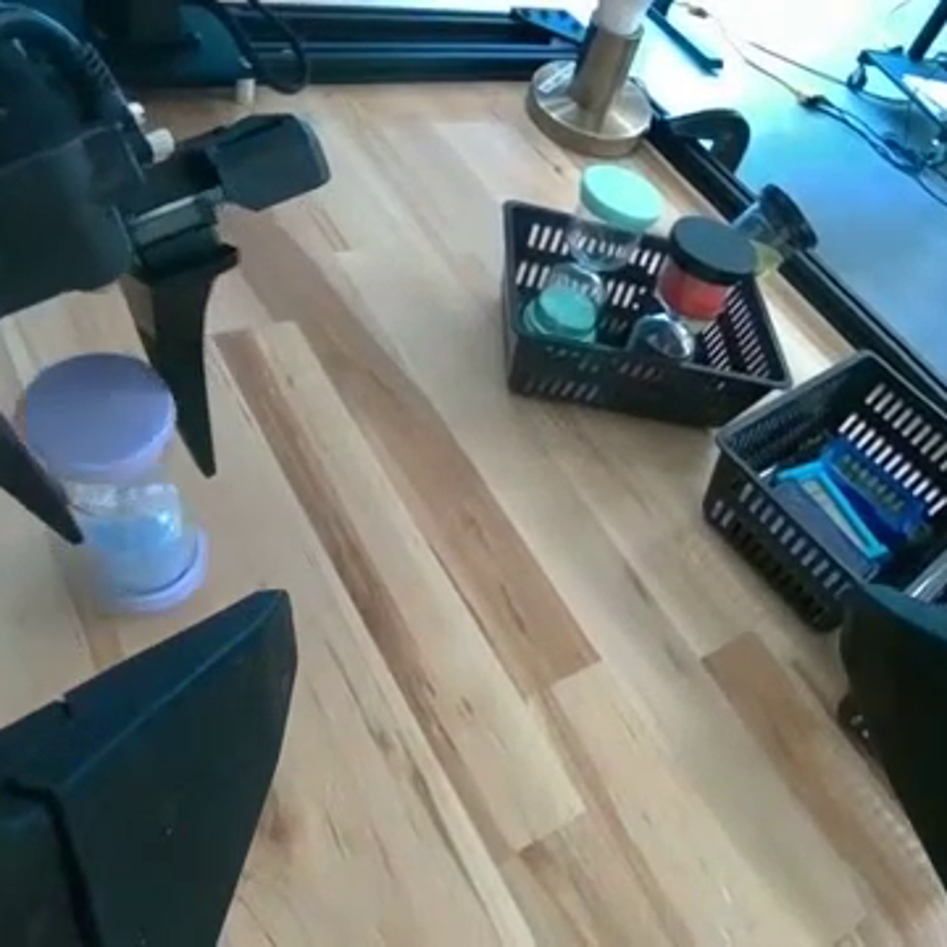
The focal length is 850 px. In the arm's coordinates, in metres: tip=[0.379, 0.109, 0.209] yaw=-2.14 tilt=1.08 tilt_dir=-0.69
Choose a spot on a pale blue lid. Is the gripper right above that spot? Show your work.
Pale blue lid: at (98, 414)
Going straight down, the gripper lands: below the picture
Offset right in the picture: about -0.111 m
Offset up in the picture: about 0.121 m
Picture right, in the arm's axes = (cos(yaw), sin(yaw)) = (cos(-2.14), sin(-2.14)) = (-0.539, -0.842)
Picture up, in the arm's axes = (-sin(yaw), cos(yaw)) = (0.842, -0.539)
Move = offset right * picture right + offset up * picture up = -0.111 * (-0.539, -0.842) + 0.121 * (0.842, -0.539) = (0.162, 0.028) m
Goal = tip + move = (0.379, 0.109) + (0.162, 0.028) = (0.541, 0.137) m
Length of the move = sqrt(0.162^2 + 0.028^2) = 0.164 m
Lined up (within 0.02 m)? 0.164 >= 0.02, so no
